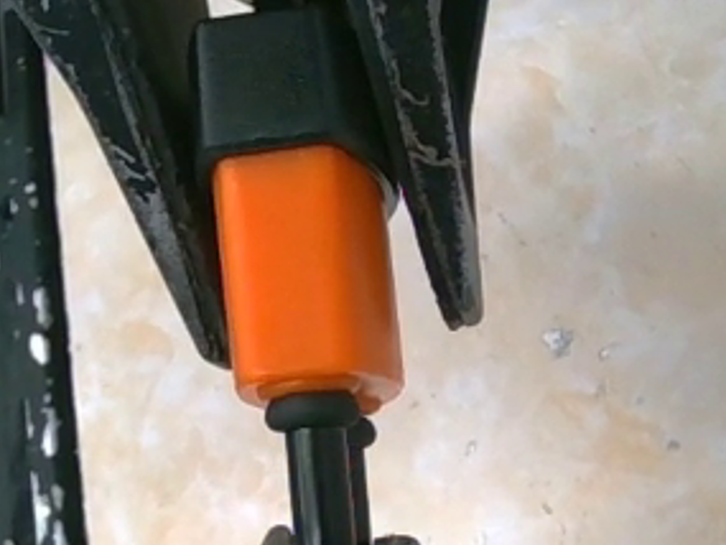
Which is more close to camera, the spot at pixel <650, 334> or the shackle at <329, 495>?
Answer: The shackle at <329, 495>.
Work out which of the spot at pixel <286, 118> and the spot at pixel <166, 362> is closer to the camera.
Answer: The spot at pixel <286, 118>.
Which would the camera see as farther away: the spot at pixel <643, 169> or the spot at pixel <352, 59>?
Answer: The spot at pixel <643, 169>.
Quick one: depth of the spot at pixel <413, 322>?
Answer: 0.336 m.
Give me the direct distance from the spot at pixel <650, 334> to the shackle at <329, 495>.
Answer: 0.201 m.
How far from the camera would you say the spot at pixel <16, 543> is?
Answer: 0.364 m.
